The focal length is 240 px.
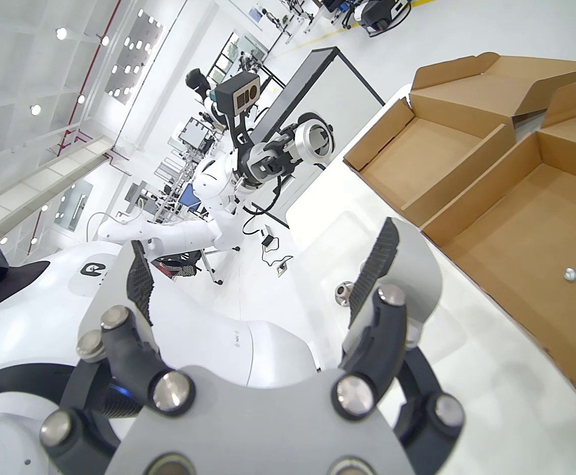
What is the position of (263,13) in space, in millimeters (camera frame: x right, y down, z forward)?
(-485, -4328, 4348)

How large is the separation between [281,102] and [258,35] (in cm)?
500.1

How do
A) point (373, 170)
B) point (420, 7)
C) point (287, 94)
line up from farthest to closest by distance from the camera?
point (420, 7)
point (287, 94)
point (373, 170)

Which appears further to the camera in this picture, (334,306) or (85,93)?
(85,93)

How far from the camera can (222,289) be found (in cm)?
330.4

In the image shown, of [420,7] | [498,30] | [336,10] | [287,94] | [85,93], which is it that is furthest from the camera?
[85,93]

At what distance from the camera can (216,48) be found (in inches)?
188.92

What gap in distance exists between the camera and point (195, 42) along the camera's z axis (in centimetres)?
470.5

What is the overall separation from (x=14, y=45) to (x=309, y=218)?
228.81 inches

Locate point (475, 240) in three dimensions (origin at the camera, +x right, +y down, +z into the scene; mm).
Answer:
(306, 5, 409)

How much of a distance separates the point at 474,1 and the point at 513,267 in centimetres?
262.6

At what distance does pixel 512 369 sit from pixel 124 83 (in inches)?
280.88

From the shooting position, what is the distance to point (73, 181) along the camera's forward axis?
188.24 inches

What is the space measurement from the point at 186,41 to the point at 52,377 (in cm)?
645.5

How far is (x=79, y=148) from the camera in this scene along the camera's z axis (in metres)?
5.13

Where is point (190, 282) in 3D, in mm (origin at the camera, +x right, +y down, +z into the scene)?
(-1868, 848, 4414)

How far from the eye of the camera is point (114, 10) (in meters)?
4.28

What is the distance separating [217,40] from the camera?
4.73m

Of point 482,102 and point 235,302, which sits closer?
point 482,102

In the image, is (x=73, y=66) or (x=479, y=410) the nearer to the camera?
(x=479, y=410)

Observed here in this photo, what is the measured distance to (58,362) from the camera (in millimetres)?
269

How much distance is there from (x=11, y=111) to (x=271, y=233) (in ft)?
17.50

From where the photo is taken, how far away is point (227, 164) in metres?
0.39
